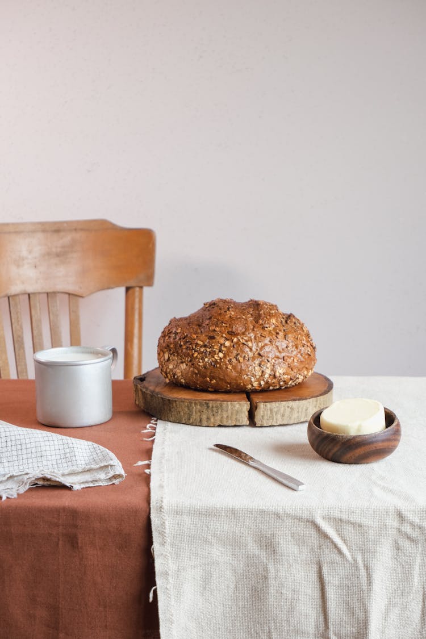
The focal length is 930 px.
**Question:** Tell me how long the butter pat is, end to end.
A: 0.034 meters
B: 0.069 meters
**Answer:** B

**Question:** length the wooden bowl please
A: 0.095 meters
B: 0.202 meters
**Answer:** A

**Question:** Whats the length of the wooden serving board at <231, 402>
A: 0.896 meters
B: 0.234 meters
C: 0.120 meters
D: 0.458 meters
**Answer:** B

